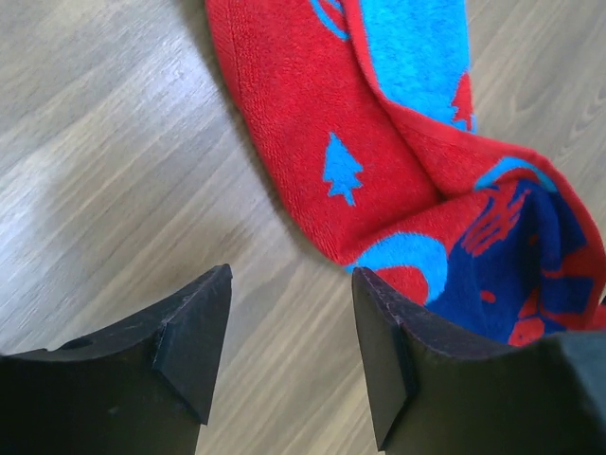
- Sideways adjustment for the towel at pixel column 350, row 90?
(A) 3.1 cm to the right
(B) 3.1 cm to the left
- (A)
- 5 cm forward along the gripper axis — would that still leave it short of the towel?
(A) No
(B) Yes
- (B)
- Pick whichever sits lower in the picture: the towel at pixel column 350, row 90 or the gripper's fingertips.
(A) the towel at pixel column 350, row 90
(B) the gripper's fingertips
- (B)
